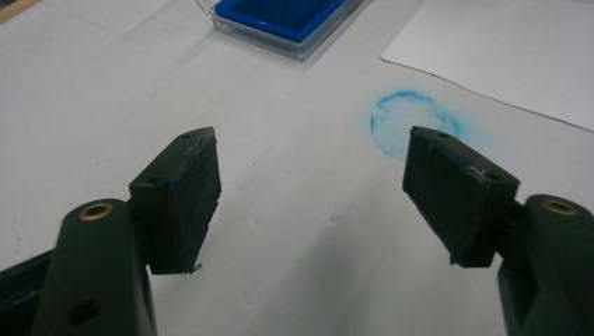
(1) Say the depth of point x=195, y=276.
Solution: Approximately 13.7cm
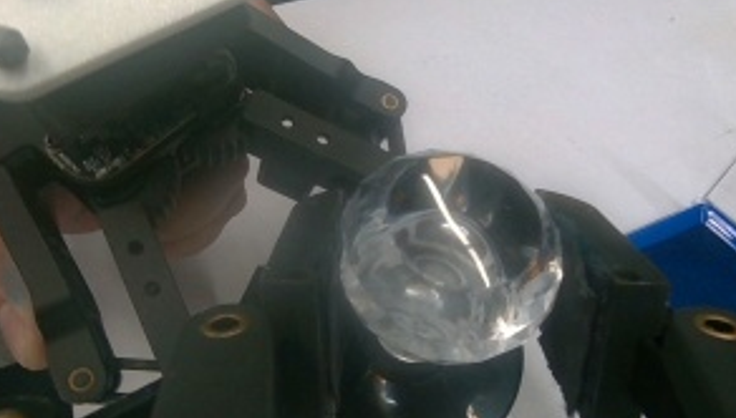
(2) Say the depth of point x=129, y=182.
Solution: Approximately 13.5cm
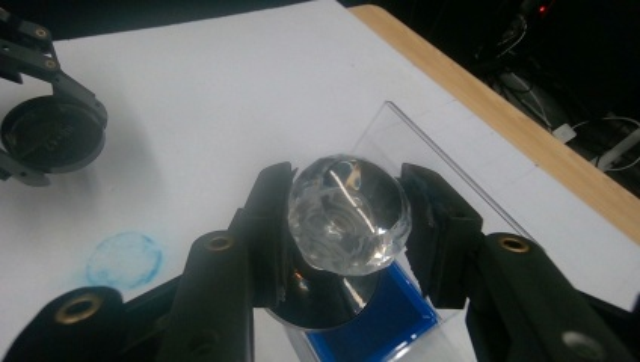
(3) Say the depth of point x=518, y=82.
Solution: Approximately 178.1cm
